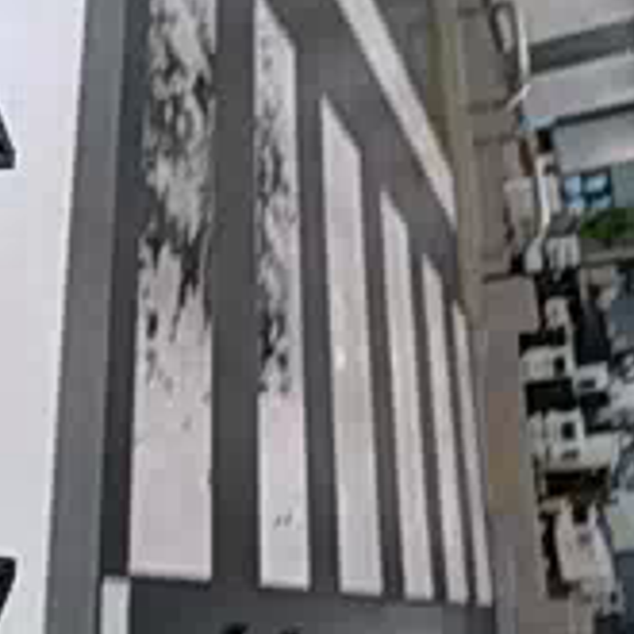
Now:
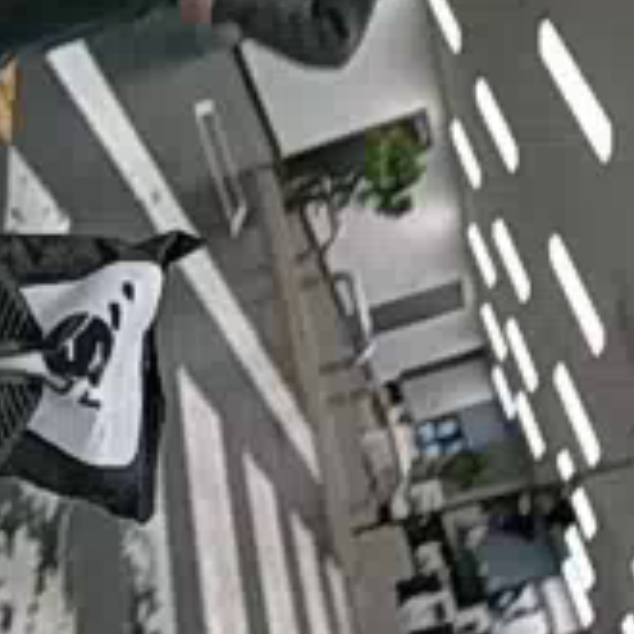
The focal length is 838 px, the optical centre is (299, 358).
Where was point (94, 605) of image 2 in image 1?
[229, 323]
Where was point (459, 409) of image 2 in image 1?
[613, 163]
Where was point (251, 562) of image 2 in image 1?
[379, 299]
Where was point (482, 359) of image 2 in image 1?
out of view
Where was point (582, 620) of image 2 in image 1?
out of view
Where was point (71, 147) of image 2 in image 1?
out of view
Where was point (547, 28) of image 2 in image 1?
out of view
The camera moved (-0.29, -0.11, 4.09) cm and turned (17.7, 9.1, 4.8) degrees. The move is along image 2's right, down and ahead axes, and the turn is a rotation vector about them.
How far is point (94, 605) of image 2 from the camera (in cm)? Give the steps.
Same point in image 1: (229, 323)
Lens distortion: small
Corrected for the turn = (229, 323) rotated by (-17.7, -9.1, -4.8) degrees = (94, 603)
Disparity in y = 603 − 605 = -2 px, too small to triangulate
Estimated depth ≈ 240.7 cm
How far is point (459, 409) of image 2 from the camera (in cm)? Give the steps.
Same point in image 1: (613, 163)
Lens distortion: small
Corrected for the turn = (613, 163) rotated by (-17.7, -9.1, -4.8) degrees = (456, 410)
Disparity in x = 456 − 459 = -3 px, too small to triangulate
Estimated depth ≈ 904.9 cm
